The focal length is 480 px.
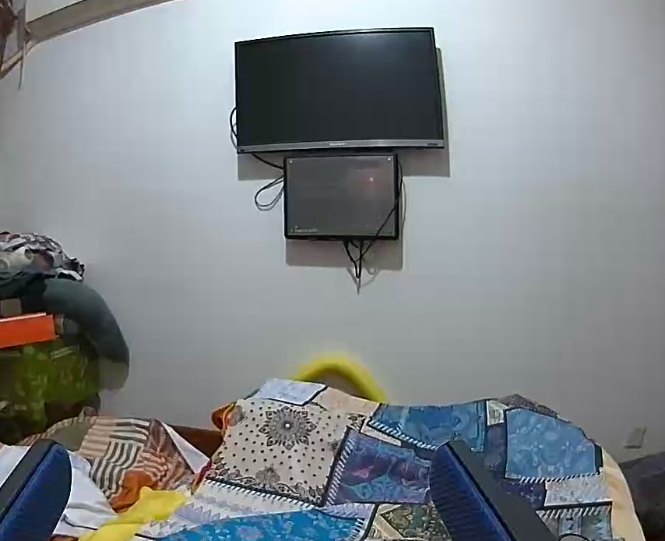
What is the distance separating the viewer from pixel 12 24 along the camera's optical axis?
73.45 inches

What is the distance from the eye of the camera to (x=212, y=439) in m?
1.170

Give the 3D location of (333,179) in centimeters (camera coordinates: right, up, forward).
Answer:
(0.9, 30.7, 162.1)

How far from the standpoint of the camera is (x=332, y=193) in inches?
63.88

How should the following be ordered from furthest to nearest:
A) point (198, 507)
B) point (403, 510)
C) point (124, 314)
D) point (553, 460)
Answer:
point (124, 314) → point (553, 460) → point (198, 507) → point (403, 510)

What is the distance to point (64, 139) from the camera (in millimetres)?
1871

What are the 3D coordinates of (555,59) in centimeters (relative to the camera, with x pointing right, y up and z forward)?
(85.5, 78.5, 153.6)

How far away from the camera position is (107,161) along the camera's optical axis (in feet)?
6.036

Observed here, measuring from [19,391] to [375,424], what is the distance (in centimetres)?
131.5

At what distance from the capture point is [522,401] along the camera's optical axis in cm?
101.8

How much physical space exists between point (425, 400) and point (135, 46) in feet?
6.073

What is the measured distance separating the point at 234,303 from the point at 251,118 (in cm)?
69.3

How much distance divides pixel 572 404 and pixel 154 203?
5.893 feet

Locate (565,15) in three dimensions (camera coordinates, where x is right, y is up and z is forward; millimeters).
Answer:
(937, 984, 1512)

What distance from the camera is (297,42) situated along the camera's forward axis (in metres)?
1.615

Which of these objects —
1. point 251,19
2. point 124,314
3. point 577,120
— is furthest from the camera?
point 124,314

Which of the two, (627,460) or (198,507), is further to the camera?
(627,460)

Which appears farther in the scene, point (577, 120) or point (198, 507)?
point (577, 120)

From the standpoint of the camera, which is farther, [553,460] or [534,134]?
[534,134]

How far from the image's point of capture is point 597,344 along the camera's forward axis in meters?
1.575

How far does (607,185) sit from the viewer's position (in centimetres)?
153.5

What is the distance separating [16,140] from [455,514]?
2.479 m

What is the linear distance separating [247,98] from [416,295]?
3.021 feet
